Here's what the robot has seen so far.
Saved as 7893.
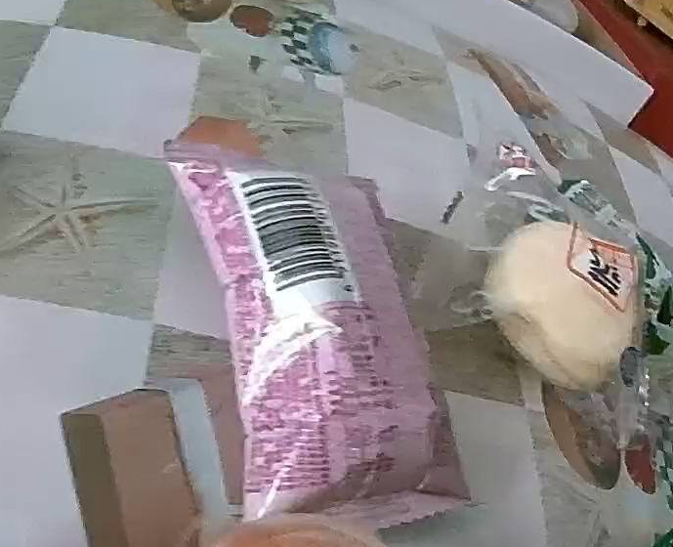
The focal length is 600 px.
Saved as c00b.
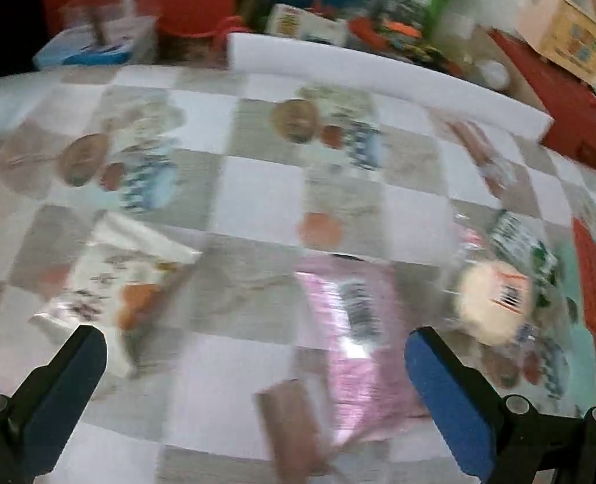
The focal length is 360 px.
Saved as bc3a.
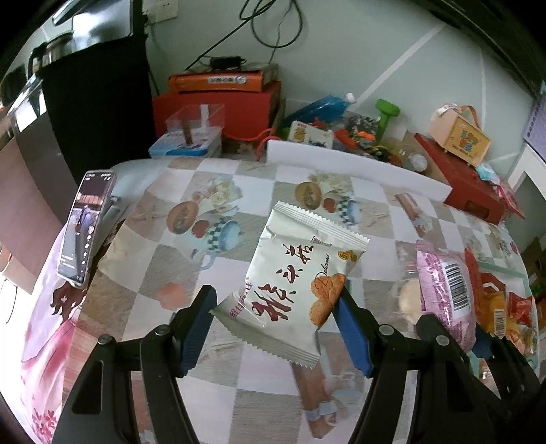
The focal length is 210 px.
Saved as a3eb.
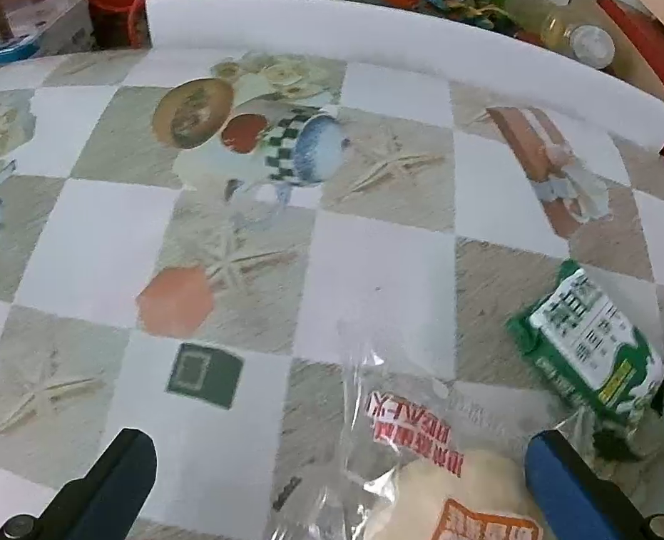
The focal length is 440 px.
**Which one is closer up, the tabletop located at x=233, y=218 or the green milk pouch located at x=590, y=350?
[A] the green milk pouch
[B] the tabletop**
A

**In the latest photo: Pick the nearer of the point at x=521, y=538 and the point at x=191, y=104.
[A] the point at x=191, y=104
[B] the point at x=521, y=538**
B

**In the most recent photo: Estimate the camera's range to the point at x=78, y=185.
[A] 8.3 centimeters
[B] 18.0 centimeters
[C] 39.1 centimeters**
B

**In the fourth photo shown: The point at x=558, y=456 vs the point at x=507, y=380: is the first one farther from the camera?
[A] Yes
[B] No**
B

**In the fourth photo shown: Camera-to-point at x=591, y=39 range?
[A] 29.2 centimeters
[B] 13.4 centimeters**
A

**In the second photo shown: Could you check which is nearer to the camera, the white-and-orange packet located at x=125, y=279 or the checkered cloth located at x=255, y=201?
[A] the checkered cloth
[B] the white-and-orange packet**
B

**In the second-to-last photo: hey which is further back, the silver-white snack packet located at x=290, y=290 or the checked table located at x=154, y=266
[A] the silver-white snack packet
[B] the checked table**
B

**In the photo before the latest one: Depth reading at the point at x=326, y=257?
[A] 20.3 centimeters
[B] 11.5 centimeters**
B

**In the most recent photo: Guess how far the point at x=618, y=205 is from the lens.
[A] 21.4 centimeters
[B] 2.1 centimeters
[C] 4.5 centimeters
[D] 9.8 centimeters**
A

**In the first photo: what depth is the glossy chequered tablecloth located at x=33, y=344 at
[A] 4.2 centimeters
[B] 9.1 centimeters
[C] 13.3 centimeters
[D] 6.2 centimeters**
C

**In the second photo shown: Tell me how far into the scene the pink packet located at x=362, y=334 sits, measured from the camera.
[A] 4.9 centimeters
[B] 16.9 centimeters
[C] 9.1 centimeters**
B

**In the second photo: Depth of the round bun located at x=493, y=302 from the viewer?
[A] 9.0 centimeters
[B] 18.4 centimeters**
B

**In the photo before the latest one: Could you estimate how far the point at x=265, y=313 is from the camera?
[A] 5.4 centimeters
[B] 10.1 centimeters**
B

